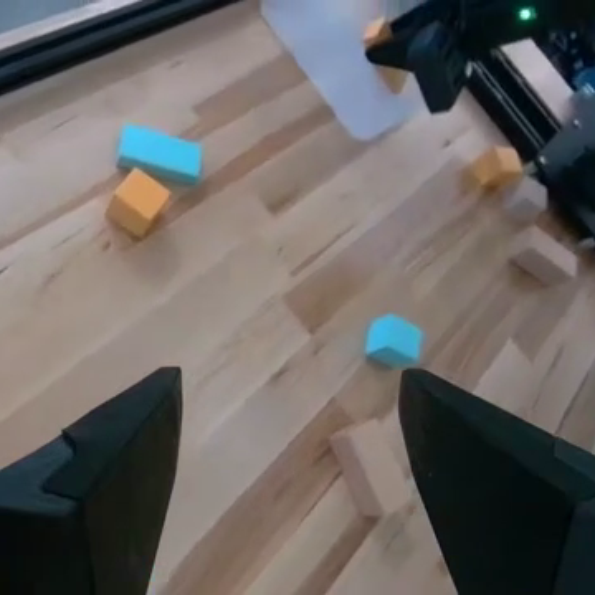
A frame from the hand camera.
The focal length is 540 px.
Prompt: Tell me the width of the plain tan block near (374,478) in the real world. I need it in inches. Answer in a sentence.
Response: From the image, the width of the plain tan block near (374,478) is estimated at 1.5 in.

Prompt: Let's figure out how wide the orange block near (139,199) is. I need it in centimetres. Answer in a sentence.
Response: The breadth of the orange block near (139,199) is about 3.3 cm.

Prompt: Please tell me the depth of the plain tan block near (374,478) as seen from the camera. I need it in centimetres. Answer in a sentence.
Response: The plain tan block near (374,478) has a depth from the camera of 37.1 cm.

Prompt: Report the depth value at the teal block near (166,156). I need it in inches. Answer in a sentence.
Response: From the viewpoint of this photo, the teal block near (166,156) is 15.7 in away.

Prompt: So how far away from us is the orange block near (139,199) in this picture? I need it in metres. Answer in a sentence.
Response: From the lens, the orange block near (139,199) is about 0.363 m away.

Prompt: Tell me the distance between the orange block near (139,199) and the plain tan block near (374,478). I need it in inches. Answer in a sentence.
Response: The real-world distance between the orange block near (139,199) and the plain tan block near (374,478) is approximately 9.9 in.

